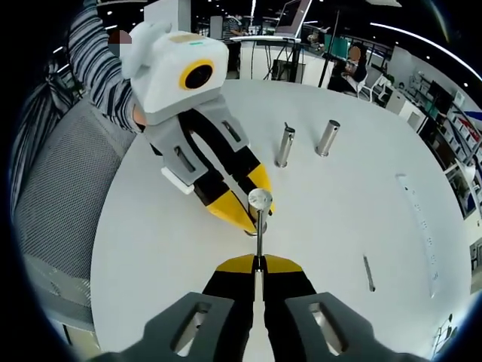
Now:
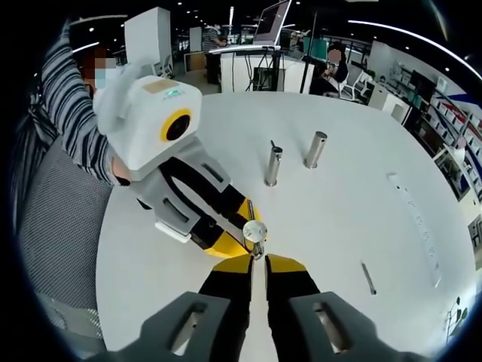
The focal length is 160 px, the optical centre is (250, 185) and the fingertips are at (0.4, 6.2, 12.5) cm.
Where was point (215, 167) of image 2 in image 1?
[235, 127]
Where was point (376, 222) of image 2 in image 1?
[381, 217]
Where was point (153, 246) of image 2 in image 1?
[159, 208]
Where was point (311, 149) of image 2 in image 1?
[323, 138]
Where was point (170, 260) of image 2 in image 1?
[174, 222]
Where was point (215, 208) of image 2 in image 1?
[227, 168]
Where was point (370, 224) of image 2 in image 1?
[375, 219]
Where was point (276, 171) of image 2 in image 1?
[287, 153]
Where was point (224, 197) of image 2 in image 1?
[237, 157]
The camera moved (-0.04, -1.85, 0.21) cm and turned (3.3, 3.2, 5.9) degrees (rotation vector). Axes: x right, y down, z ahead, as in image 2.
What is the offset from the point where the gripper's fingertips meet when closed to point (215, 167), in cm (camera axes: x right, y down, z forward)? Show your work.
Same point in image 1: (235, 127)
Lens distortion: too large to triangulate
Depth ≈ 15.6 cm
Right of the camera = (x − centre x) × depth / focal length = (215 − 250) × 15.6 / 160 = -3.4 cm
Down from the camera = (y − centre y) × depth / focal length = (167 − 185) × 15.6 / 160 = -1.8 cm
From the fingertips = (right, down, depth) − fingertips = (-3.4, -1.8, 15.6) − (0.4, 6.2, 12.5) = (-3.8, -8.0, 3.1) cm
Between the fingers? no
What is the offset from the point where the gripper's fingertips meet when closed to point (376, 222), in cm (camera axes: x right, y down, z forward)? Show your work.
Same point in image 1: (381, 217)
Lens distortion: too large to triangulate
Depth ≈ 19.5 cm
Right of the camera ≈ 20.4 cm
Down from the camera ≈ 6.0 cm
From the fingertips = (right, down, depth) − fingertips = (20.4, 6.0, 19.5) − (0.4, 6.2, 12.5) = (20.0, -0.2, 7.0) cm
Between the fingers? no
